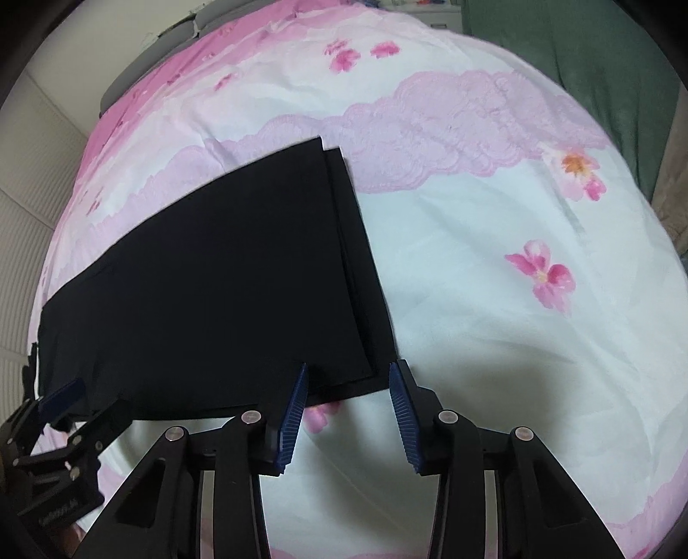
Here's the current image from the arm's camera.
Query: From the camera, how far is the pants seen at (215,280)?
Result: Roughly 16.8cm
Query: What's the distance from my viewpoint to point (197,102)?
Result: Roughly 31.8cm
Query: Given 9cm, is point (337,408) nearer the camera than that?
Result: No
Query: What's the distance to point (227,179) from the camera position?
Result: Roughly 19.4cm
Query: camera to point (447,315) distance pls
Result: Roughly 13.2cm
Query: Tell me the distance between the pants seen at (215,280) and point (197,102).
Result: Roughly 40.1cm
